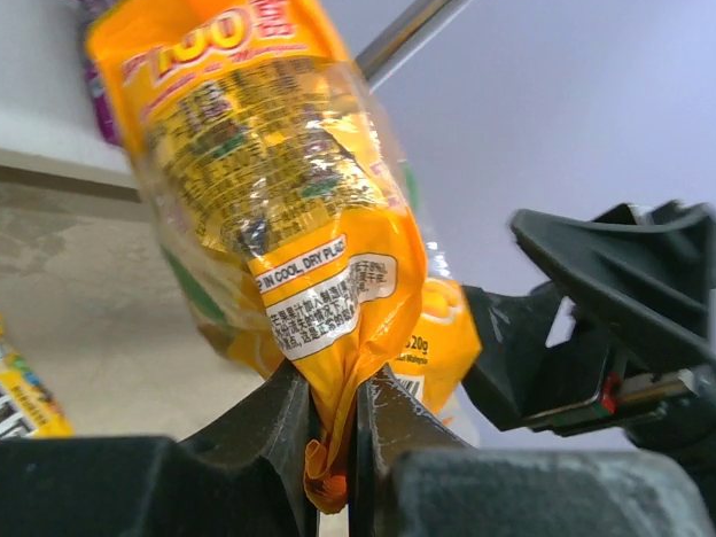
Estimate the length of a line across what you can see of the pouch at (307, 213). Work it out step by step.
True size ~ 5.8 cm
Edges: (184, 273), (400, 170)
Apparent size = sqrt((400 - 184)**2 + (273 - 170)**2) = 239 px
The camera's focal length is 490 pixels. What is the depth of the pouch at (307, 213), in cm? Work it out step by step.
Distance from the camera = focal length * true size / apparent size = 490 * 5.8 / 239 = 11.9 cm
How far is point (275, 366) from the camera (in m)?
0.115
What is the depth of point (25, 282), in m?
0.329
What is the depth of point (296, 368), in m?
0.107
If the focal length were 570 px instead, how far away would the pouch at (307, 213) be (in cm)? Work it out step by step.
Distance from the camera = focal length * true size / apparent size = 570 * 5.8 / 239 = 13.8 cm
